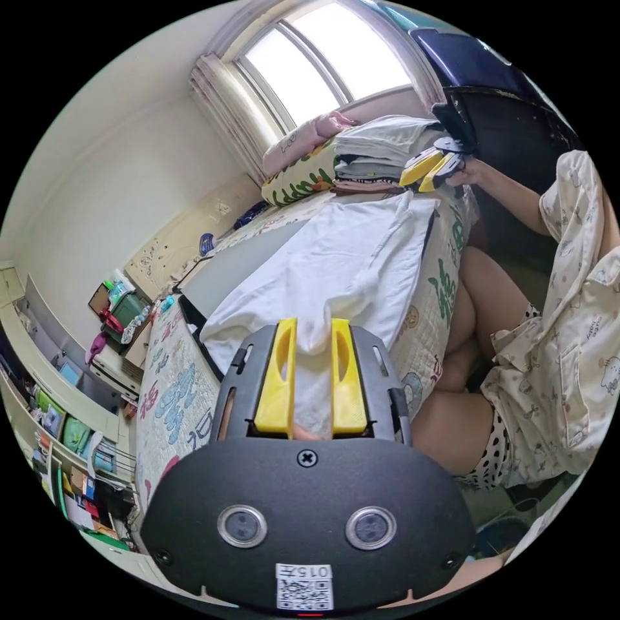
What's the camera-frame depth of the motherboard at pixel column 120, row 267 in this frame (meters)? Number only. Motherboard not visible
